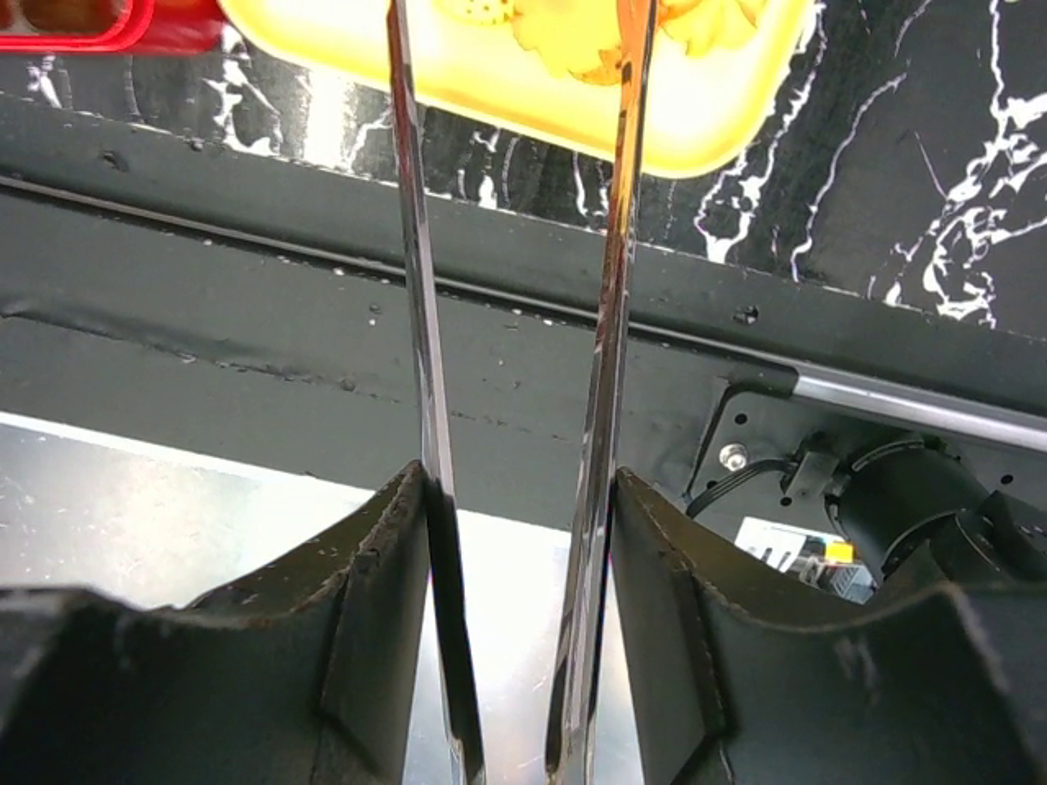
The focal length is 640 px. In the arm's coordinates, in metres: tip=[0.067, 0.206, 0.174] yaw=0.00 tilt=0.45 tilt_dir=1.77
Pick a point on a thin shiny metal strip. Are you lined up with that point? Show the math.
Thin shiny metal strip: at (445, 547)
Spot straight below the gripper: (561, 283)
Error right in the image ~ -0.014 m
Error up in the image ~ -0.003 m
Image right, in the arm's axes = (cos(yaw), sin(yaw)) = (cos(0.00), sin(0.00)) = (1.000, 0.000)
Image up, in the arm's axes = (-sin(yaw), cos(yaw)) = (0.000, 1.000)
Move = error right * image right + error up * image up = -0.014 * (1.000, 0.000) + (-0.003) * (0.000, 1.000) = (-0.014, -0.003) m
Target = tip + move = (0.067, 0.206) + (-0.014, -0.003) = (0.053, 0.203) m
Distance to move = sqrt((-0.014)**2 + (-0.003)**2) = 0.014 m
Lined up (within 0.02 m)? 0.014 < 0.02, so yes
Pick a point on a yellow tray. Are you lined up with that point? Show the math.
Yellow tray: at (710, 98)
Spot straight below the gripper: (561, 283)
Error right in the image ~ 0.059 m
Error up in the image ~ 0.082 m
Image right, in the arm's axes = (cos(yaw), sin(yaw)) = (cos(0.00), sin(0.00)) = (1.000, 0.000)
Image up, in the arm's axes = (-sin(yaw), cos(yaw)) = (0.000, 1.000)
Move = error right * image right + error up * image up = 0.059 * (1.000, 0.000) + 0.082 * (0.000, 1.000) = (0.059, 0.082) m
Target = tip + move = (0.067, 0.206) + (0.059, 0.082) = (0.126, 0.288) m
Distance to move = sqrt(0.059**2 + 0.082**2) = 0.101 m
Lined up (within 0.02 m)? 0.101 >= 0.02, so no
